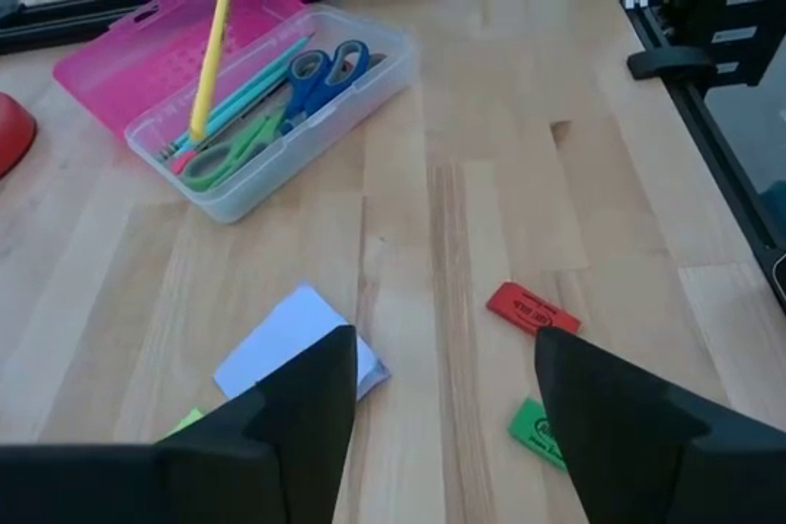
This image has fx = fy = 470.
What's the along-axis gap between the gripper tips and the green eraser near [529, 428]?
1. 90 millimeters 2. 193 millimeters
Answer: 1
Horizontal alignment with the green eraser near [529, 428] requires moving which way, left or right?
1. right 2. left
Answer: 1
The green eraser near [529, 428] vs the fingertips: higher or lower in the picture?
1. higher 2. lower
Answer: 2
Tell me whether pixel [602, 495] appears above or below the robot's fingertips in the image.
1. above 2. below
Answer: 2
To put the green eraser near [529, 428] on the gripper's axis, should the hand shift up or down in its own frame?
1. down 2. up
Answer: 1
